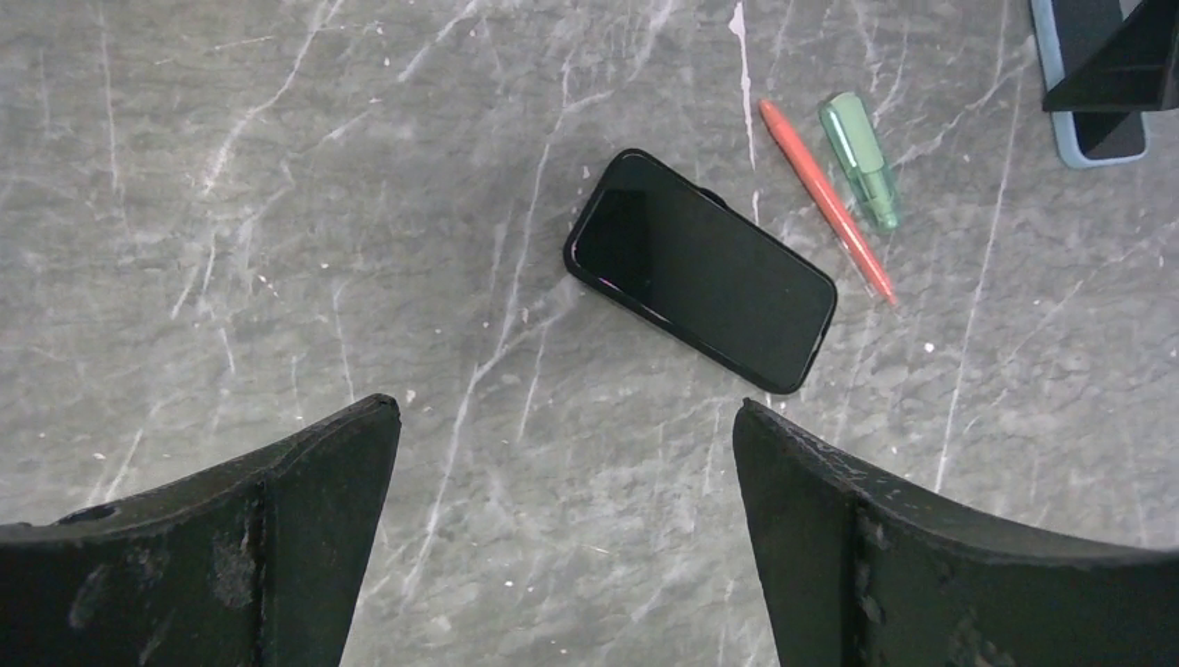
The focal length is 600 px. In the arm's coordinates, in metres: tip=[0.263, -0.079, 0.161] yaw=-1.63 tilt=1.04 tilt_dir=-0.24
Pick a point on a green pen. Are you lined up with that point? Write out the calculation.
Green pen: at (841, 114)
Where the gripper would land, going straight down: (483, 410)
Gap right in the picture ~ 0.200 m
Gap up in the picture ~ 0.174 m
Picture right, in the arm's axes = (cos(yaw), sin(yaw)) = (cos(-1.63), sin(-1.63)) = (-0.059, -0.998)
Picture up, in the arm's axes = (-sin(yaw), cos(yaw)) = (0.998, -0.059)
Move = gap right * picture right + gap up * picture up = 0.200 * (-0.059, -0.998) + 0.174 * (0.998, -0.059) = (0.162, -0.210) m
New position = tip + move = (0.263, -0.079) + (0.162, -0.210) = (0.425, -0.289) m
Length of the move = sqrt(0.162**2 + (-0.210)**2) = 0.265 m
Lined up (within 0.02 m)? 0.265 >= 0.02, so no
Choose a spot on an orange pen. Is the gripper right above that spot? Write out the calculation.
Orange pen: at (787, 139)
Where the gripper would land, going straight down: (483, 410)
Gap right in the picture ~ 0.165 m
Gap up in the picture ~ 0.156 m
Picture right, in the arm's axes = (cos(yaw), sin(yaw)) = (cos(-1.63), sin(-1.63)) = (-0.059, -0.998)
Picture up, in the arm's axes = (-sin(yaw), cos(yaw)) = (0.998, -0.059)
Move = gap right * picture right + gap up * picture up = 0.165 * (-0.059, -0.998) + 0.156 * (0.998, -0.059) = (0.146, -0.174) m
New position = tip + move = (0.263, -0.079) + (0.146, -0.174) = (0.409, -0.253) m
Length of the move = sqrt(0.146**2 + (-0.174)**2) = 0.227 m
Lined up (within 0.02 m)? 0.227 >= 0.02, so no
